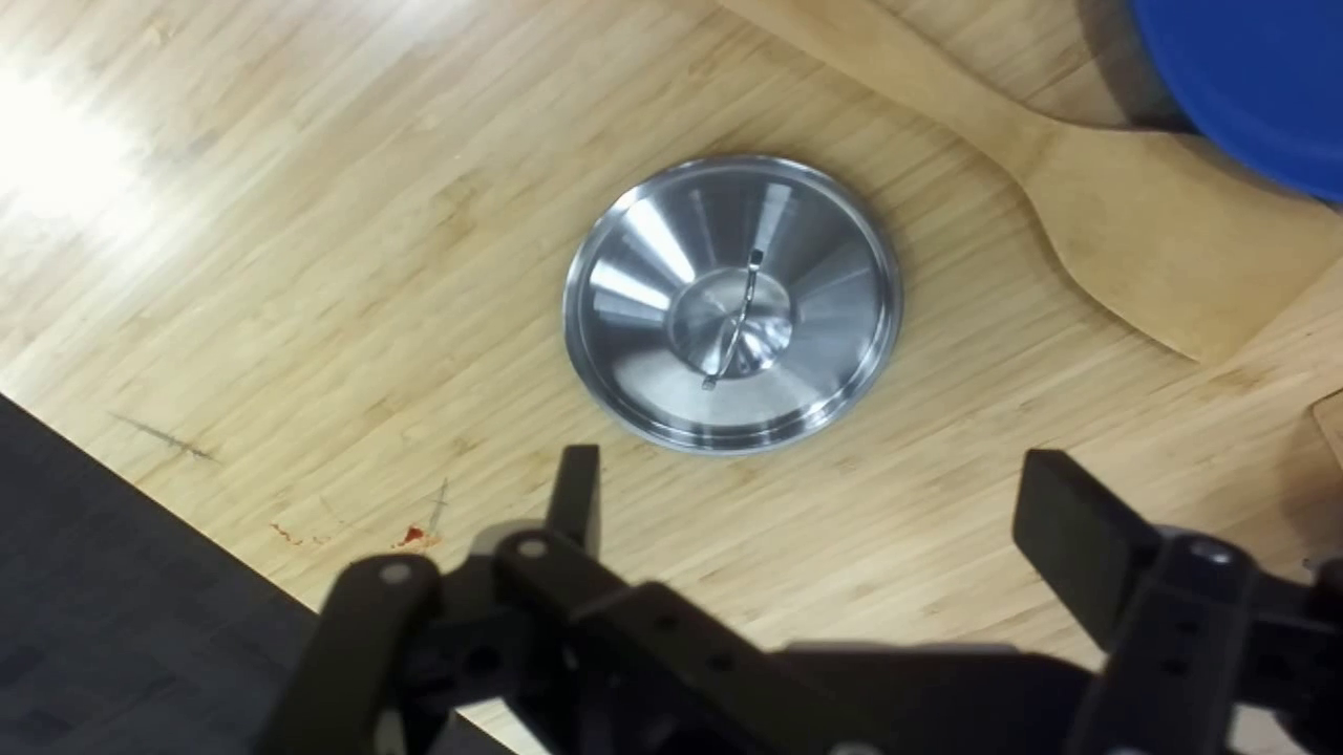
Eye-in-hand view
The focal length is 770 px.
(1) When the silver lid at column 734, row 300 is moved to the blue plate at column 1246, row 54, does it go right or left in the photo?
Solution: right
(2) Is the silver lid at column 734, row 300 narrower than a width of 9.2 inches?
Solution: yes
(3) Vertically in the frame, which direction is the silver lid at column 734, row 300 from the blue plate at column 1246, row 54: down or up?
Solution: down
